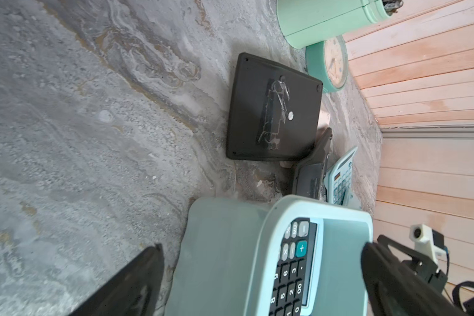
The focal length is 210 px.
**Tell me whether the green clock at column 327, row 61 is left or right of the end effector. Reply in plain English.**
Right, I think.

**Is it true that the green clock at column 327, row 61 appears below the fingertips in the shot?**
No.

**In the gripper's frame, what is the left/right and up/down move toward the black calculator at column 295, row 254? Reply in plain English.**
Move 4.0 centimeters to the right and 14.2 centimeters down.

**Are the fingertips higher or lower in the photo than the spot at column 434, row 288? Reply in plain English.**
The fingertips are higher in the photo.

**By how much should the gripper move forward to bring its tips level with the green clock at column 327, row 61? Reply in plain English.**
About 35.7 centimeters, forward only.

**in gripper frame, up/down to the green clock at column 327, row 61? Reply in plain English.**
Nudge it 2.0 centimeters up.

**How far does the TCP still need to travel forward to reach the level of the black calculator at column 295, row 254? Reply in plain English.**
Close to 9.8 centimeters.

